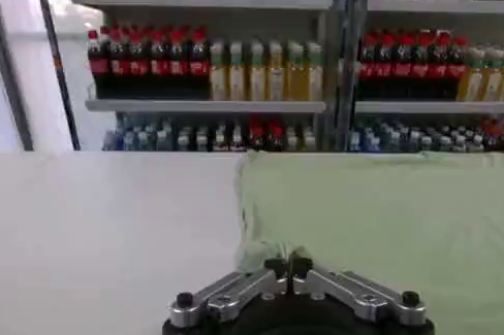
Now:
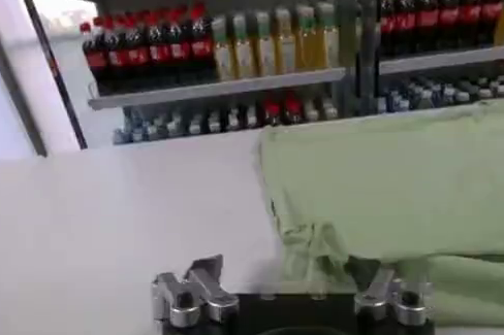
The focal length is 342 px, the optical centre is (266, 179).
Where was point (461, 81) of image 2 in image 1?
[427, 127]
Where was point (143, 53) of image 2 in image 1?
[143, 65]
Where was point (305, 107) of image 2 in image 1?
[286, 133]
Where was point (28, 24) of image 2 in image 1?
[34, 19]
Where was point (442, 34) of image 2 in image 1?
[413, 85]
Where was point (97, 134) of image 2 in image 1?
[90, 133]
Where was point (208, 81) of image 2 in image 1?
[200, 99]
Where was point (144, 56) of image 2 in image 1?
[144, 68]
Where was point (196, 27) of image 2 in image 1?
[196, 48]
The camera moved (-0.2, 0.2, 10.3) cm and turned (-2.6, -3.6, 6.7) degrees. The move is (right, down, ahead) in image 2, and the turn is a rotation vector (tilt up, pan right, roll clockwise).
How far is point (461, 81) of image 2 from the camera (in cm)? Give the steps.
Match in image 1: (427, 127)
Lens distortion: small
Corrected for the turn = (427, 127) rotated by (2.6, 3.6, -6.7) degrees = (447, 89)
Shift in x = 447 − 461 = -14 px
Pixels from centre = 447 − 266 = 181 px
Depth = (focal length × move right − pixels from centre × move ahead) ÷ shift = (342 × (-0.2) − 181 × 10.3) ÷ (-14) = (-68.4 − 1864.3) ÷ (-14) = -1932.7 ÷ (-14) = 138.1 cm
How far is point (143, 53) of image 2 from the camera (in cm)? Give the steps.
Match in image 1: (143, 65)
Lens distortion: small
Corrected for the turn = (143, 65) rotated by (2.6, 3.6, -6.7) degrees = (152, 64)
Shift in y = 64 − 53 = 11 px
Pixels from centre = 64 − 179 = -115 px
Depth = (focal length × move down − pixels from centre × move ahead) ÷ shift = (342 × 0.2 − (-115) × 10.3) ÷ 11 = (68.4 − (-1184.5)) ÷ 11 = 1252.9 ÷ 11 = 113.9 cm
